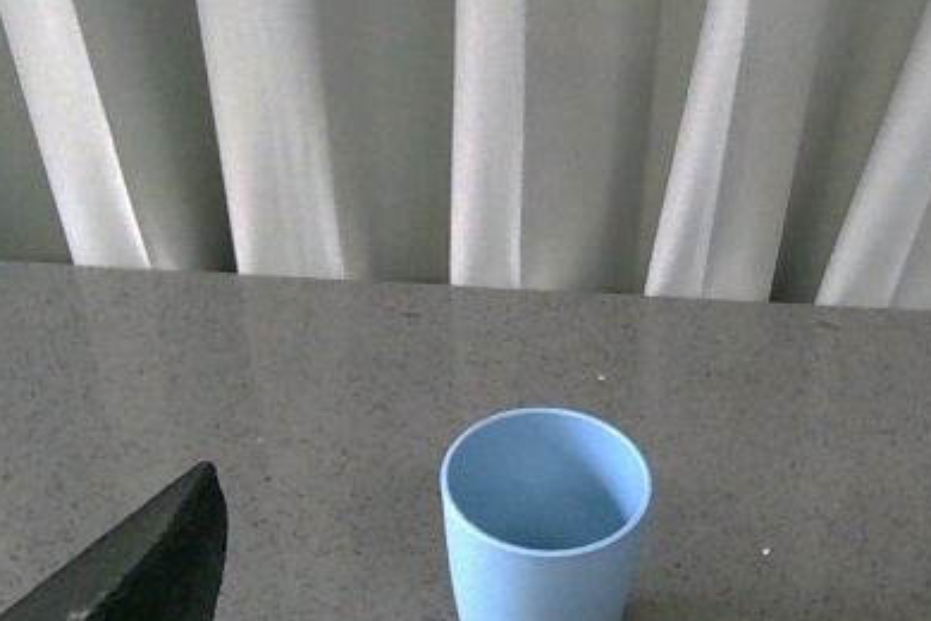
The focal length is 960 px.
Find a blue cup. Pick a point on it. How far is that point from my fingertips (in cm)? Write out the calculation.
Where the fingertips would meet: pixel (607, 499), depth ≈ 10.2 cm
Blue cup: pixel (543, 555), depth ≈ 32.3 cm
Ahead = object depth − fingertip depth = 32.3 − 10.2 = 22.1 cm
Right of the fingertips ≈ -0.2 cm
Down from the fingertips ≈ 6.6 cm
Straight-line distance = √(ahead² + right² + down²) = √(22.1² + (-0.2)² + 6.6²) = 23.1 cm
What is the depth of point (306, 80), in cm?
57.7
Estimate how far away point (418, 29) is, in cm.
59.9
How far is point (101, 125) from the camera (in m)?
0.600
